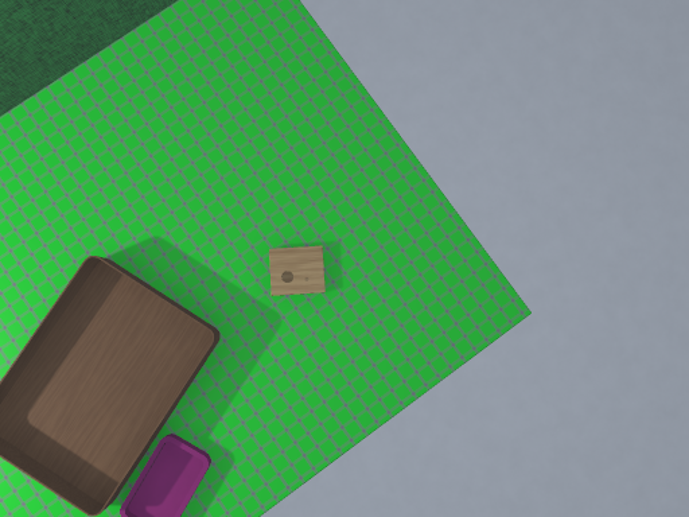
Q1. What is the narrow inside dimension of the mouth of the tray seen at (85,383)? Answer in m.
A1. 0.225

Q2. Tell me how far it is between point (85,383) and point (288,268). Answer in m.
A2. 0.358

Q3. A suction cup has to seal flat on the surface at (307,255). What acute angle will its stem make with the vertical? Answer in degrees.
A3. 0

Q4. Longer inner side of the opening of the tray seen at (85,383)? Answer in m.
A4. 0.309

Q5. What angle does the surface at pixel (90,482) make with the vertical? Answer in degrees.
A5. 90

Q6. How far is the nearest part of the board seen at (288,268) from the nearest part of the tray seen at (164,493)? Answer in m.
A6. 0.257

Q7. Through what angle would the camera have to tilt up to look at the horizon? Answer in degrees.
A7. 84

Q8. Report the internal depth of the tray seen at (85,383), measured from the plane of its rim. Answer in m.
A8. 0.043

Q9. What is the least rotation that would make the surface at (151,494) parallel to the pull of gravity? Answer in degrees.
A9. 90

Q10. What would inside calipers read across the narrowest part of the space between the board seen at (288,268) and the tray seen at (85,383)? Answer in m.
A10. 0.099

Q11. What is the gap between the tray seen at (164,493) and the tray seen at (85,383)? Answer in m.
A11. 0.010

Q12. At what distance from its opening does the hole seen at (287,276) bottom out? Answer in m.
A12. 0.009

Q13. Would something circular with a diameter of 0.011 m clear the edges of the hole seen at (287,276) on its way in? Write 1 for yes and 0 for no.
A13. 1

